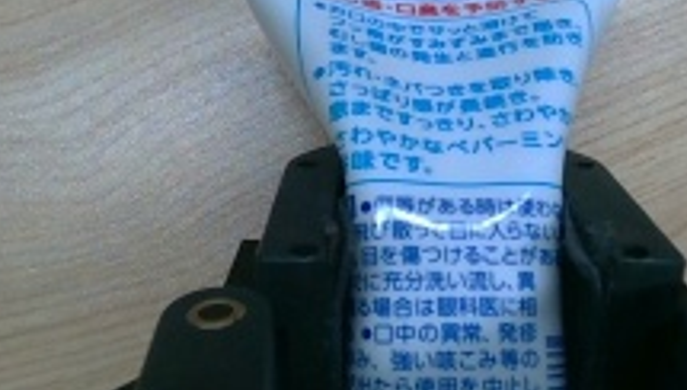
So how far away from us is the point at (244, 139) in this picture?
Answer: 0.12 m
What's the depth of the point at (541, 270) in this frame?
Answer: 0.08 m
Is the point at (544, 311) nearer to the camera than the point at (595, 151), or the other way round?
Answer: the point at (544, 311)
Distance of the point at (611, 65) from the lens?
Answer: 0.12 m
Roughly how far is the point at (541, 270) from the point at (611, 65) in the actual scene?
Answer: 0.05 m
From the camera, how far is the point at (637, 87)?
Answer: 0.12 m
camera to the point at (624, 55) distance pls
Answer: 0.12 m
